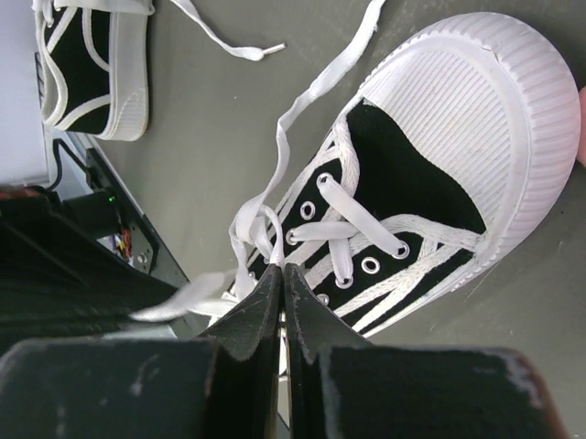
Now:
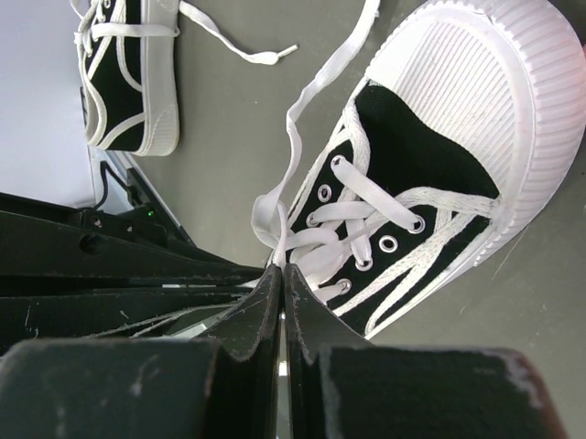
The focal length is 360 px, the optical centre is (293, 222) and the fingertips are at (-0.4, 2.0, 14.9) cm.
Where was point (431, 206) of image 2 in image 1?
[418, 234]
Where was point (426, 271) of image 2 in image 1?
[405, 295]
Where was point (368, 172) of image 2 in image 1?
[356, 194]
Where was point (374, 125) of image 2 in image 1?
[366, 146]
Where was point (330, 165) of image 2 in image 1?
[316, 183]
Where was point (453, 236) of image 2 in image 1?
[436, 265]
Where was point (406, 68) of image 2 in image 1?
[405, 93]
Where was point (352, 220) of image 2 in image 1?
[335, 240]
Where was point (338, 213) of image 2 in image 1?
[321, 232]
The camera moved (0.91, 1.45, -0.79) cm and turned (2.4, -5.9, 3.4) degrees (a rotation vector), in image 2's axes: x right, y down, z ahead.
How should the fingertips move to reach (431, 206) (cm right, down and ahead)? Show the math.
In image 1: (418, 234)
Lens distortion: small
Without the rotation = (418, 234) rotated by (-2.4, 5.9, -3.4) degrees = (462, 241)
Shift in y = 241 - 206 = 35 px
Pixels from centre = 241 - 222 = 19 px
Depth = (focal length * move down - pixels from centre * move ahead) / shift = (360 * 1.45 - 19 * (-0.79)) / 35 = (522 - (-15.01)) / 35 = 537.01 / 35 = 15.3 cm
Right of the camera = (x - centre x) * depth / focal length = (431 - 293) * 15.3 / 360 = 5.9 cm
Down from the camera = (y - centre y) * depth / focal length = (206 - 222) * 15.3 / 360 = -0.7 cm
From the fingertips = (right, down, depth) - fingertips = (5.9, -0.7, 15.3) - (-0.4, 2.0, 14.9) = (6.3, -2.7, 0.4) cm
Between the fingers? no
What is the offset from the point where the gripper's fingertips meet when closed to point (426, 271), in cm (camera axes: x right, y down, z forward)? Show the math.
In image 1: (405, 295)
Lens distortion: small
Without the rotation = (405, 295) rotated by (-2.4, 5.9, -3.4) degrees = (453, 306)
Shift in y = 306 - 271 = 35 px
Pixels from centre = 306 - 222 = 84 px
Depth = (focal length * move down - pixels from centre * move ahead) / shift = (360 * 1.45 - 84 * (-0.79)) / 35 = (522 - (-66.36)) / 35 = 588.36 / 35 = 16.8 cm
Right of the camera = (x - centre x) * depth / focal length = (426 - 293) * 16.8 / 360 = 6.2 cm
Down from the camera = (y - centre y) * depth / focal length = (271 - 222) * 16.8 / 360 = 2.3 cm
From the fingertips = (right, down, depth) - fingertips = (6.2, 2.3, 16.8) - (-0.4, 2.0, 14.9) = (6.6, 0.3, 1.9) cm
Between the fingers? no
